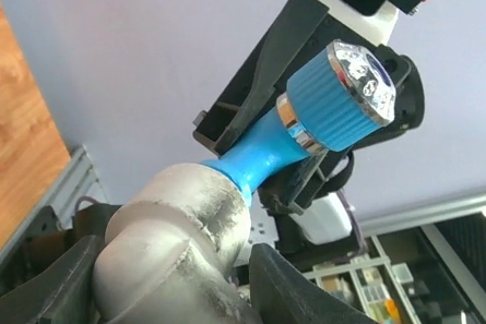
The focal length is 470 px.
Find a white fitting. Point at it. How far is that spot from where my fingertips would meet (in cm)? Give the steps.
Where the fingertips would meet: pixel (177, 250), depth: about 14.9 cm
White fitting: pixel (179, 323), depth: about 11.5 cm
Ahead = object depth - fingertip depth = 11.5 - 14.9 = -3.4 cm
Right of the fingertips: about 0.1 cm
Down from the fingertips: about 1.4 cm
Distance = sqrt(ahead^2 + right^2 + down^2) = sqrt((-3.4)^2 + 0.1^2 + 1.4^2) = 3.7 cm
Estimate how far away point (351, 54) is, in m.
0.168
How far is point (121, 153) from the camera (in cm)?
86.6
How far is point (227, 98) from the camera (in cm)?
26.3
